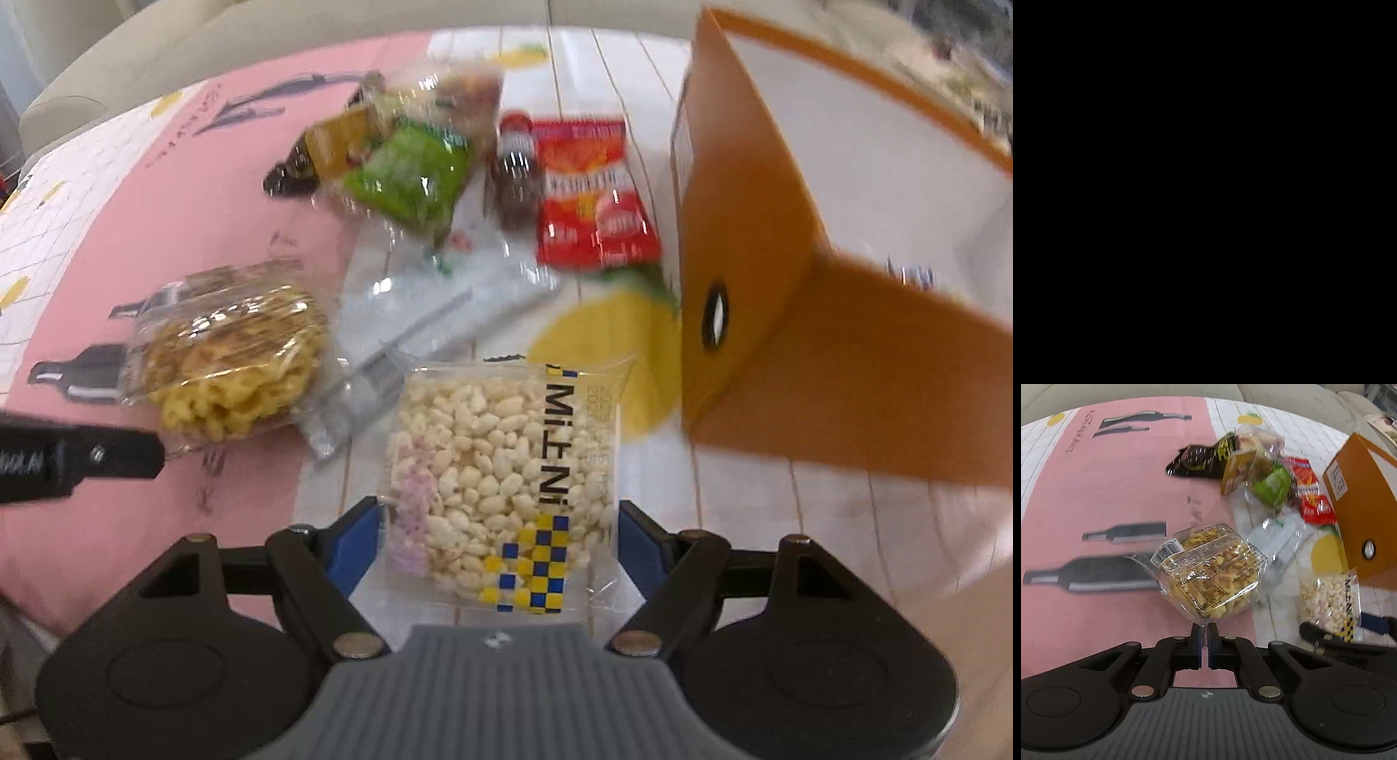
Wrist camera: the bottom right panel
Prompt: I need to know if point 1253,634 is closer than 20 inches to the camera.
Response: Yes.

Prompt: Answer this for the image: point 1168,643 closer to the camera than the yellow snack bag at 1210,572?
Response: Yes.

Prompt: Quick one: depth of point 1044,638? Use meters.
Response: Roughly 0.167 meters.

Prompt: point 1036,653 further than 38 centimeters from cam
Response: No.

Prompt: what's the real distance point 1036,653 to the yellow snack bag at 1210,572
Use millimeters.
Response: Roughly 200 millimeters.

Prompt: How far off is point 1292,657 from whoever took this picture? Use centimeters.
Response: Roughly 8.0 centimeters.

